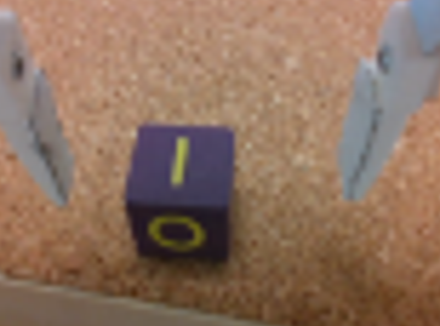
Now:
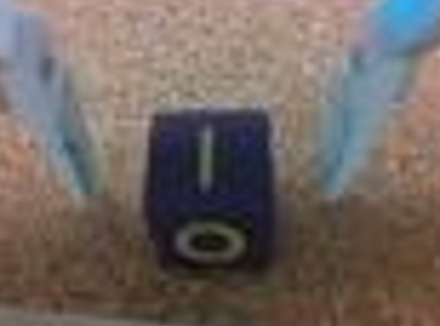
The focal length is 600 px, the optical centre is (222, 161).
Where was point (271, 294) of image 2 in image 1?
[225, 281]
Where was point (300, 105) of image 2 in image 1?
[268, 128]
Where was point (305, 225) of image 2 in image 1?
[260, 227]
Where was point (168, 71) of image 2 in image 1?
[159, 89]
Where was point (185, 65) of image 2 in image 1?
[175, 86]
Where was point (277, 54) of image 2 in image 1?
[253, 83]
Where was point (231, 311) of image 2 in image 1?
[190, 292]
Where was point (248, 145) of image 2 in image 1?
[214, 154]
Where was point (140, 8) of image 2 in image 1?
[139, 35]
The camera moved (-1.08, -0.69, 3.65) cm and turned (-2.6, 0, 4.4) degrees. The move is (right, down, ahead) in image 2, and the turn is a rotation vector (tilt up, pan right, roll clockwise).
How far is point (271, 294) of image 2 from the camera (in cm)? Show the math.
Same point in image 1: (225, 281)
Lens distortion: small
With the camera's turn undone = (225, 281) rotated by (2.6, 0, -4.4) degrees = (233, 252)
Shift in y = 252 - 294 = -42 px
Pixels from centre = 252 - 161 = 91 px
Depth = (focal length · move down - pixels from centre · move ahead) / shift = (600 · (-0.69) - 91 · 3.65) / (-42) = (-414 - 332.15) / (-42) = -746.15 / (-42) = 17.8 cm
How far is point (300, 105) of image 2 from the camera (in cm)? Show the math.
Same point in image 1: (268, 128)
Lens distortion: small
With the camera's turn undone = (268, 128) rotated by (2.6, 0, -4.4) degrees = (264, 97)
Shift in x = 264 - 300 = -36 px
Pixels from centre = 264 - 222 = 42 px
Depth = (focal length · move right - pixels from centre · move ahead) / shift = (600 · (-1.08) - 42 · 3.65) / (-36) = (-648 - 153.3) / (-36) = -801.3 / (-36) = 22.3 cm
